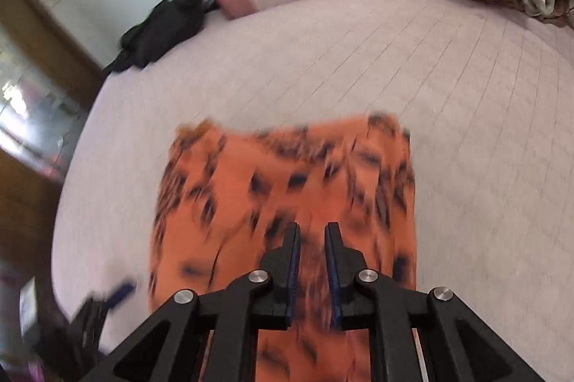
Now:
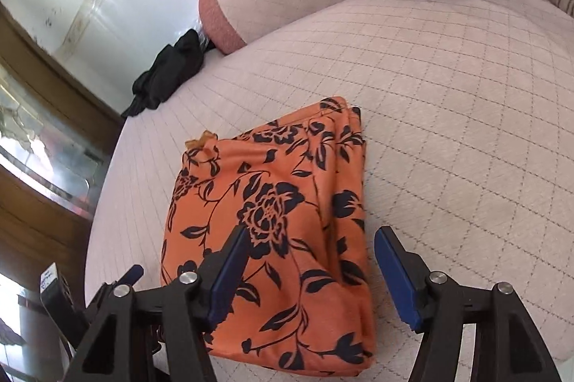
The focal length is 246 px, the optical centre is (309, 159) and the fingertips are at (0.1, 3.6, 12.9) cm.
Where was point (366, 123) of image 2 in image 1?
[413, 154]
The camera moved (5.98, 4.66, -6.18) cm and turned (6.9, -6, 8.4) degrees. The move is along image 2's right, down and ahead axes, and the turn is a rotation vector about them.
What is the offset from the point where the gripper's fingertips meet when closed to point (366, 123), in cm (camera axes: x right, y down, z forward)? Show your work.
Same point in image 1: (413, 154)
Lens distortion: small
With the camera's turn undone = (413, 154) rotated by (-6.9, 6, -8.4) degrees = (445, 166)
Shift in x = 445 - 366 = 79 px
Pixels from centre = 445 - 309 = 136 px
Depth = (focal length · move right - pixels from centre · move ahead) / shift = (246 · 5.98 - 136 · (-6.18)) / 79 = (1471.08 - (-840.48)) / 79 = 2311.56 / 79 = 29.3 cm
Right of the camera = (x - centre x) · depth / focal length = (366 - 309) · 29.3 / 246 = 6.8 cm
Down from the camera = (y - centre y) · depth / focal length = (123 - 159) · 29.3 / 246 = -4.3 cm
From the fingertips = (right, down, depth) - fingertips = (6.8, -4.3, 29.3) - (0.1, 3.6, 12.9) = (6.7, -7.9, 16.4) cm
If I closed now, would that point be between the fingertips? no
